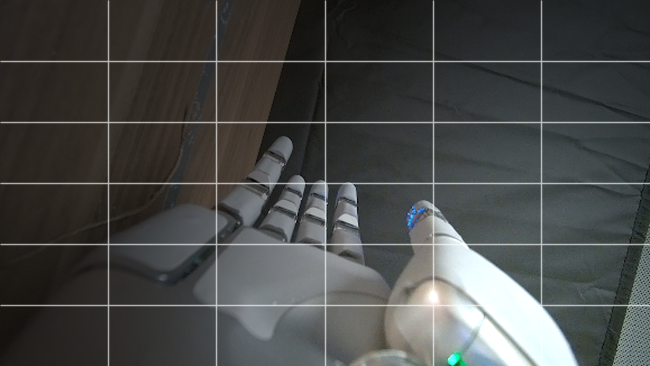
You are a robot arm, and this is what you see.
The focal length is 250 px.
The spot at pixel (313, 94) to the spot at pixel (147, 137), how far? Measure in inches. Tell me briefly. I get 14.3 inches.
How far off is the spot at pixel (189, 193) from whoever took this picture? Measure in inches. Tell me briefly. Approximately 9.7 inches.
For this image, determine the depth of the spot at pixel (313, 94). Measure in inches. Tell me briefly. Approximately 19.4 inches.
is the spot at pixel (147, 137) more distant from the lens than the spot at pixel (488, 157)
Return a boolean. false
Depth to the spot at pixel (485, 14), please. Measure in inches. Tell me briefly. The depth is 20.3 inches.
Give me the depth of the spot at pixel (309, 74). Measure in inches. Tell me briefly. That's 19.4 inches.
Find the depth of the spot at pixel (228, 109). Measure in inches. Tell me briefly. About 11.4 inches from the camera.
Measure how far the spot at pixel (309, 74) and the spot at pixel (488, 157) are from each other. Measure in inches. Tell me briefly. Estimated: 15.9 inches.
